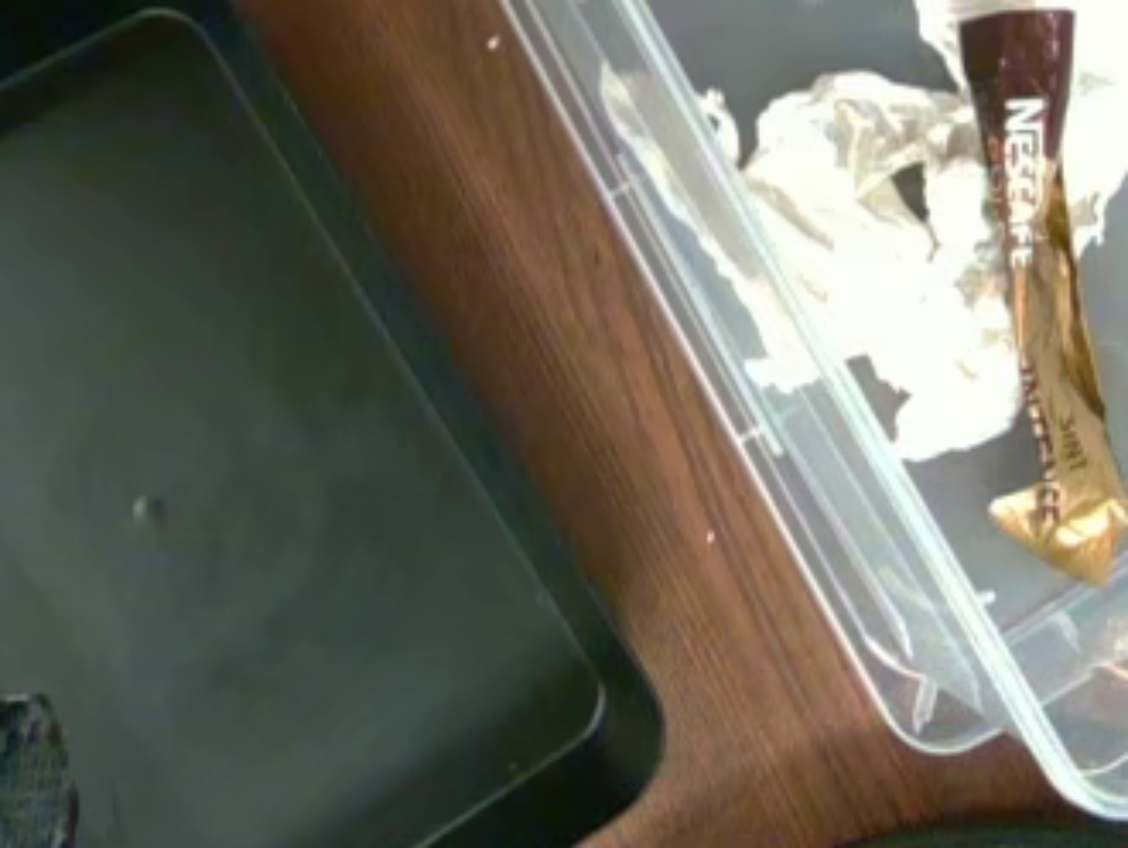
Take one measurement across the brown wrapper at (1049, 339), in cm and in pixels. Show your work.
Actual size ≈ 17.0 cm
Opposite edges: (1028, 11), (1065, 570)
Size in pixels = √((1065 - 1028)² + (570 - 11)²) = 560 px
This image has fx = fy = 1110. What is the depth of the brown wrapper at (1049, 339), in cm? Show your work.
Distance from the camera = focal length × actual size / size in pixels = 1110 × 17.0 / 560 = 33.7 cm
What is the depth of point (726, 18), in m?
0.351
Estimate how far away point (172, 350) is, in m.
0.317
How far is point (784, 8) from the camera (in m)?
0.354
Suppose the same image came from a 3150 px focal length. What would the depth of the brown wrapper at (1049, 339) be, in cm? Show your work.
Distance from the camera = focal length × actual size / size in pixels = 3150 × 17.0 / 560 = 95.6 cm
